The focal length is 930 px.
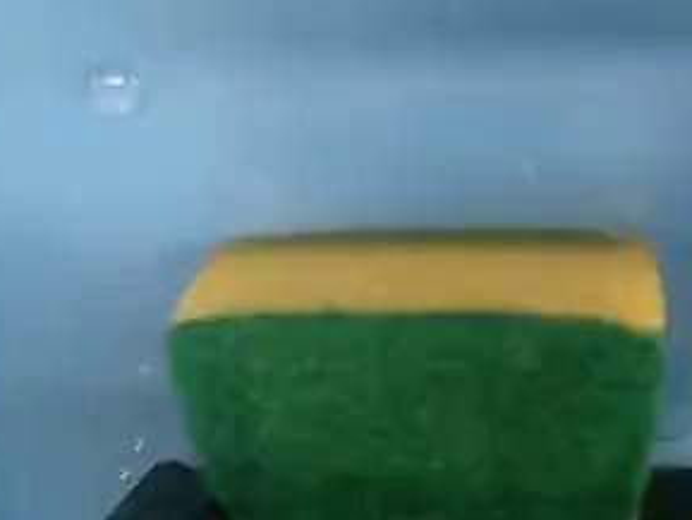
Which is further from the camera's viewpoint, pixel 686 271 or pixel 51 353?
pixel 51 353

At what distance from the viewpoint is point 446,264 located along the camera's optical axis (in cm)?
12.8

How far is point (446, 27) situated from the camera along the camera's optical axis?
5.08 inches

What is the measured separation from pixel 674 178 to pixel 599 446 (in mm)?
42

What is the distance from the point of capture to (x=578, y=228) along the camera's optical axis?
0.140 meters

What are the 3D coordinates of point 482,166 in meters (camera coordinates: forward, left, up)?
(0.138, -0.021, 0.014)

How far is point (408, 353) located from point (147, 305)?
0.057 metres

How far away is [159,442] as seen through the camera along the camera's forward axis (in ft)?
0.573

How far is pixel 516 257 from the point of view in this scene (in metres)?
0.128

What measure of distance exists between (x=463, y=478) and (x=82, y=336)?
0.073 m

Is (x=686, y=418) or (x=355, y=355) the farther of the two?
(x=686, y=418)

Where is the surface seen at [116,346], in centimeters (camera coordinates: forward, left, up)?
(16.6, 3.8, -1.4)

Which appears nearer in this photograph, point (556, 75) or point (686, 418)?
point (556, 75)

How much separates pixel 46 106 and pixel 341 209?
4.6 centimetres

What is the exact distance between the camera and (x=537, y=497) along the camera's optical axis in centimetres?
12.6

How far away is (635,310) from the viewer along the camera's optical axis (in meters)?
0.115

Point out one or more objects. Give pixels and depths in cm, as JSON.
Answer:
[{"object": "sponge", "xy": [420, 485], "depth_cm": 12.7}]

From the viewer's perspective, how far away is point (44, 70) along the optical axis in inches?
5.64
